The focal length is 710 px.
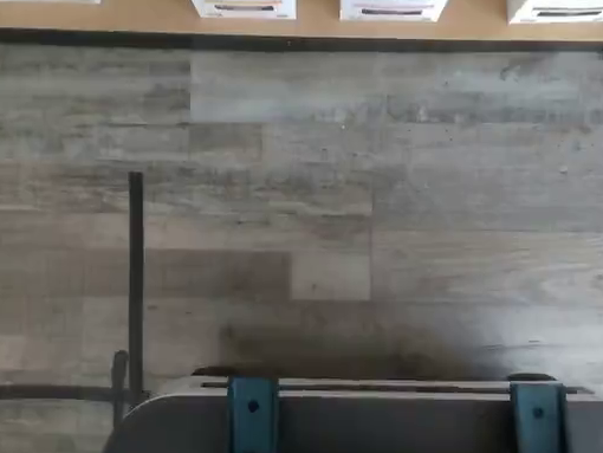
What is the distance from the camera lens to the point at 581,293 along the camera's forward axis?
933mm

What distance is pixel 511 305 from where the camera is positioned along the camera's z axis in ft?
3.066

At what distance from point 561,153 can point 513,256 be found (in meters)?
0.148

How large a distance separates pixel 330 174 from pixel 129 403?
40.5 cm

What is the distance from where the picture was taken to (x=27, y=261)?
95.7cm

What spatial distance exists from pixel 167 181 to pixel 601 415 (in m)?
0.597

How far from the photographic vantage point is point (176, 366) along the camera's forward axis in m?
0.944

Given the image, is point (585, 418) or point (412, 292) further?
point (412, 292)

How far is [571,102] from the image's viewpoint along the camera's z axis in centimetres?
94.3

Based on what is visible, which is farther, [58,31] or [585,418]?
[58,31]

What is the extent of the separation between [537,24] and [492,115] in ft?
0.412

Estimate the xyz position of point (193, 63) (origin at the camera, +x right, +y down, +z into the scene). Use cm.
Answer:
(-14.6, -22.0, 96.2)

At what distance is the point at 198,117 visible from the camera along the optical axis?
958 millimetres

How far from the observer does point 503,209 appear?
939mm

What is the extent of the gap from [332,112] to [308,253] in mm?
191

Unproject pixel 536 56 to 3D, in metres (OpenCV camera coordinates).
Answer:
(0.308, -0.223, 0.947)

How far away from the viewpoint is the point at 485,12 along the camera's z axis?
2.906 feet

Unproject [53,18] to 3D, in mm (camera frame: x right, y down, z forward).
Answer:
(-309, -259, 894)

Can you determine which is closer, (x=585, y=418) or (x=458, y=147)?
(x=585, y=418)

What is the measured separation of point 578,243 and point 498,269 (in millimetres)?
108

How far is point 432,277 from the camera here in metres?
0.938
